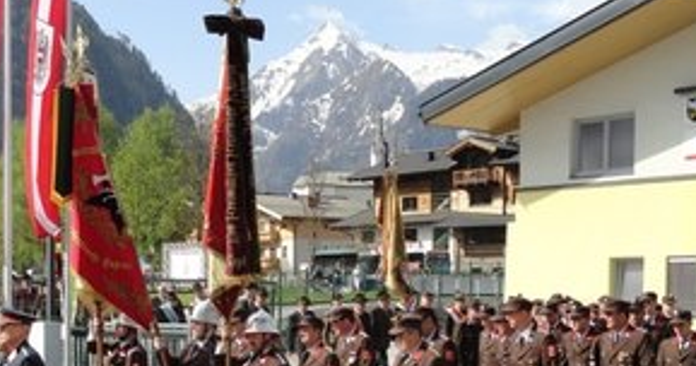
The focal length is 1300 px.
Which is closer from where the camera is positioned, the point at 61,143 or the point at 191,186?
the point at 61,143

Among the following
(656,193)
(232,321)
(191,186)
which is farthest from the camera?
(191,186)

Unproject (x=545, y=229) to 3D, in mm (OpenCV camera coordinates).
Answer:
(3708, 889, 24607)

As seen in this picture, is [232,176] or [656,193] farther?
[656,193]

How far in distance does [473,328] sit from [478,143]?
49.9m

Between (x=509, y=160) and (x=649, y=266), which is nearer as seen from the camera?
(x=649, y=266)

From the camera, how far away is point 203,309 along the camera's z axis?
1105cm

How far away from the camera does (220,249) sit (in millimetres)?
10879

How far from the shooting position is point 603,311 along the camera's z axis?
1518 centimetres

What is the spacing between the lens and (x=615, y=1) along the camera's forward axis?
73.0ft

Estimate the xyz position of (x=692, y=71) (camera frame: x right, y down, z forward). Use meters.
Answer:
(5.92, -1.92, 22.77)

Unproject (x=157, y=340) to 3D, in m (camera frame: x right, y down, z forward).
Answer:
(-1.63, 1.35, 11.04)

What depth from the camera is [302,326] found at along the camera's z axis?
12.5 meters

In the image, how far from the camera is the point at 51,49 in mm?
14859

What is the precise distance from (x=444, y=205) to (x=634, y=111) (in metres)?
47.8

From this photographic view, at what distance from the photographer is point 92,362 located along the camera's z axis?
568 inches

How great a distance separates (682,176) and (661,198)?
576 millimetres

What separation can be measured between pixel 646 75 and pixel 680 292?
3894mm

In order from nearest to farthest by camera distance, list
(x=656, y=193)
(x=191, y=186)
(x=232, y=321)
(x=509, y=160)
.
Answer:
(x=232, y=321)
(x=656, y=193)
(x=509, y=160)
(x=191, y=186)

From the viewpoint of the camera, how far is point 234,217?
10516 mm

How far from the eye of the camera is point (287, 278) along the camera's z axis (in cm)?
5583

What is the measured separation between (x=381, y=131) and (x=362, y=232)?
1018 centimetres

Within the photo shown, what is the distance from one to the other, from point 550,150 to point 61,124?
14537 mm
